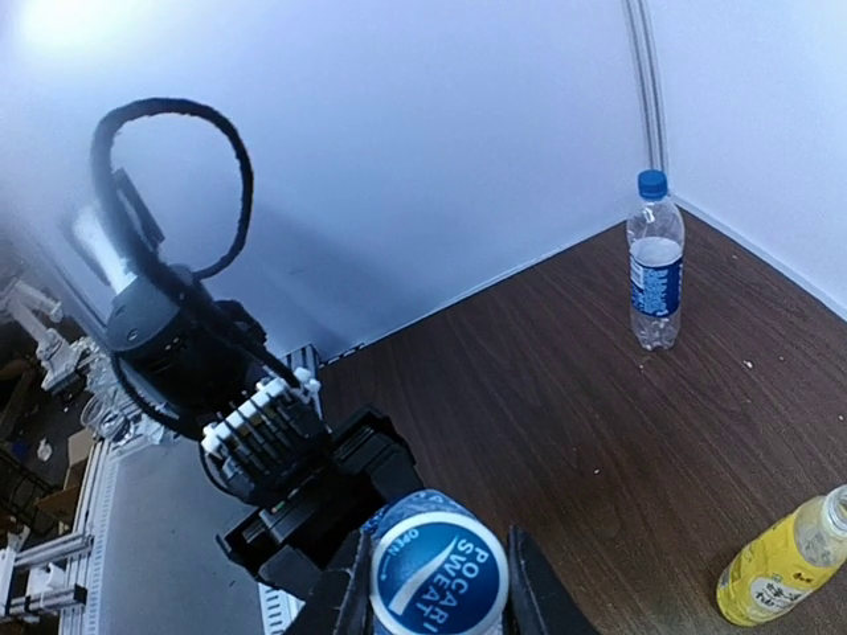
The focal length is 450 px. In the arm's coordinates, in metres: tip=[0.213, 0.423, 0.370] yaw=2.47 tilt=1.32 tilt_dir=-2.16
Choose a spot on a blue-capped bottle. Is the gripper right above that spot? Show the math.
Blue-capped bottle: pixel (440, 569)
Where the gripper would land: (436, 554)
Gap right in the picture ≈ 0.004 m
Gap up in the picture ≈ -0.008 m
Picture right, in the arm's axes = (cos(yaw), sin(yaw)) = (cos(2.47), sin(2.47)) = (-0.783, 0.622)
Picture up, in the arm's axes = (-sin(yaw), cos(yaw)) = (-0.622, -0.783)
Move = gap right * picture right + gap up * picture up = 0.004 * (-0.783, 0.622) + (-0.008) * (-0.622, -0.783) = (0.002, 0.009) m
Target = tip + move = (0.213, 0.423) + (0.002, 0.009) = (0.215, 0.432) m
Distance to move = sqrt(0.002^2 + 0.009^2) = 0.009 m
Lined up (within 0.02 m)? 0.009 < 0.02, so yes
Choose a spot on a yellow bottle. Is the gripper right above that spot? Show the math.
Yellow bottle: pixel (769, 578)
Where the gripper would land: (436, 554)
Gap right in the picture ≈ 0.159 m
Gap up in the picture ≈ 0.007 m, ignoring height (the point only appears below the landing spot because of the viewpoint)
Picture right, in the arm's axes = (cos(yaw), sin(yaw)) = (cos(2.47), sin(2.47)) = (-0.783, 0.622)
Picture up, in the arm's axes = (-sin(yaw), cos(yaw)) = (-0.622, -0.783)
Move = gap right * picture right + gap up * picture up = 0.159 * (-0.783, 0.622) + 0.007 * (-0.622, -0.783) = (-0.129, 0.093) m
Target = tip + move = (0.213, 0.423) + (-0.129, 0.093) = (0.084, 0.516) m
Distance to move = sqrt((-0.129)^2 + 0.093^2) = 0.159 m
Lined up (within 0.02 m)? 0.159 >= 0.02, so no
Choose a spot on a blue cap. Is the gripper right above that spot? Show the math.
Blue cap: pixel (651, 179)
Where the gripper would land: (436, 554)
Gap right in the picture ≈ 0.191 m
Gap up in the picture ≈ 0.343 m
Picture right, in the arm's axes = (cos(yaw), sin(yaw)) = (cos(2.47), sin(2.47)) = (-0.783, 0.622)
Picture up, in the arm's axes = (-sin(yaw), cos(yaw)) = (-0.622, -0.783)
Move = gap right * picture right + gap up * picture up = 0.191 * (-0.783, 0.622) + 0.343 * (-0.622, -0.783) = (-0.363, -0.150) m
Target = tip + move = (0.213, 0.423) + (-0.363, -0.150) = (-0.150, 0.273) m
Distance to move = sqrt((-0.363)^2 + (-0.150)^2) = 0.393 m
Lined up (within 0.02 m)? 0.393 >= 0.02, so no
